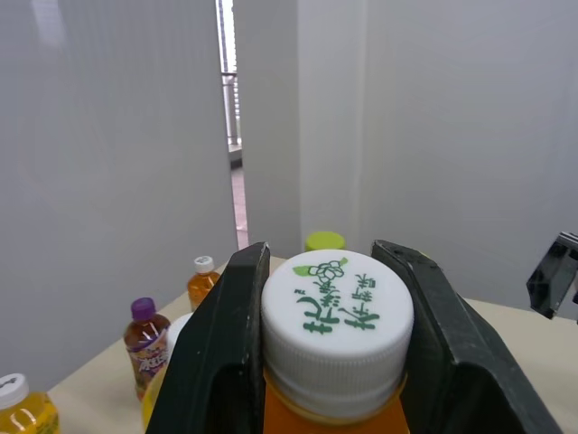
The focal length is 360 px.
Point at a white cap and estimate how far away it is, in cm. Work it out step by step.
Pixel: (338, 312)
Edges: (263, 334), (410, 334)
Size in the image = 410 - 263 = 147 px
Actual size: about 2.8 cm
Distance = focal length * actual size / size in the image = 360 * 2.8 / 147 = 6.9 cm
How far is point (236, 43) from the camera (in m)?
0.889
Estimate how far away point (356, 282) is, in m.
0.076
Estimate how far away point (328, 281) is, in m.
0.076
